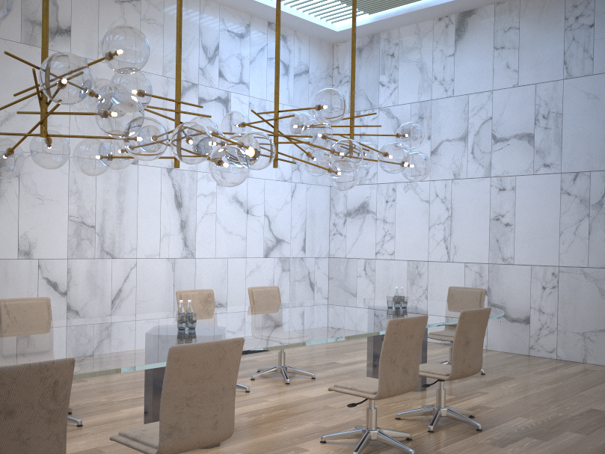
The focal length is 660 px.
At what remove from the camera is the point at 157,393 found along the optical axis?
4.71 meters

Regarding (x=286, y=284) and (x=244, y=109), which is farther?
(x=286, y=284)

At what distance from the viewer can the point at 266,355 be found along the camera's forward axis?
8713 mm

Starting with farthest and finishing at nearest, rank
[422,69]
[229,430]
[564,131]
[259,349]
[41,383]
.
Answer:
[422,69]
[564,131]
[259,349]
[229,430]
[41,383]

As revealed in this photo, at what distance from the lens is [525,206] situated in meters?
9.39

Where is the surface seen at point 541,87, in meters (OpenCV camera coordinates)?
(3.27, -1.91, 9.30)

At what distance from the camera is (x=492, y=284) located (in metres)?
9.66

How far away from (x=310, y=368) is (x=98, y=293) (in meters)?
2.86

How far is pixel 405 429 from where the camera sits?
5382mm

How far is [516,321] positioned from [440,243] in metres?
1.64

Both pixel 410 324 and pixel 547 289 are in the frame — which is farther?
pixel 547 289

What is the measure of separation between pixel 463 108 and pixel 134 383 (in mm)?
6282

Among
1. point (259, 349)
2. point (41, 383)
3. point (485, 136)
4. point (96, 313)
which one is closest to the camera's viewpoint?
point (41, 383)

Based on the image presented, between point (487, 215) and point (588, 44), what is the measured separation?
2585mm

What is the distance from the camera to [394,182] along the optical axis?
10.9 meters

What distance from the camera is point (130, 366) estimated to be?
11.3 ft

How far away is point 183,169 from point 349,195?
10.8 ft

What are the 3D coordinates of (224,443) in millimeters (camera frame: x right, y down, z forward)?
(-577, 1611, 4852)

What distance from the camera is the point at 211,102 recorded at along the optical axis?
9732 mm

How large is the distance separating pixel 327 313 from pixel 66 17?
4884 mm

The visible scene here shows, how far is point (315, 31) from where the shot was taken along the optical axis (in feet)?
36.4

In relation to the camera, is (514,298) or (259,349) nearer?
(259,349)

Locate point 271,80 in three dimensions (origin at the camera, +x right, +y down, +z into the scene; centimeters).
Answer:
(-51, -233, 1066)
